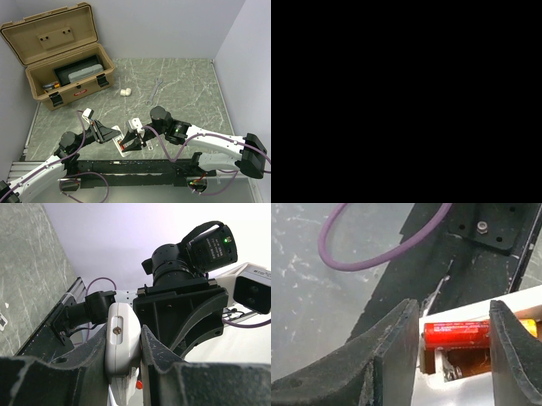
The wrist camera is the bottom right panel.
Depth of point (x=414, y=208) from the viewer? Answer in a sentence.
The camera is 42 cm from point (x=414, y=208).
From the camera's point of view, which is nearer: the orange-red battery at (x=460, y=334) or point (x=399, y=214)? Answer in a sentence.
It's the orange-red battery at (x=460, y=334).
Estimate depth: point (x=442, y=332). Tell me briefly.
Close to 15 cm.
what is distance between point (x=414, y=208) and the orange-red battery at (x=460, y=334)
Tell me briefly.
Roughly 29 cm.
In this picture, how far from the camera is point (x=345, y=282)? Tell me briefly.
40 cm from the camera.
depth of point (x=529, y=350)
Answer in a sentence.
It's about 9 cm away.
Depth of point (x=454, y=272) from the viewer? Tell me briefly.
Maybe 39 cm.
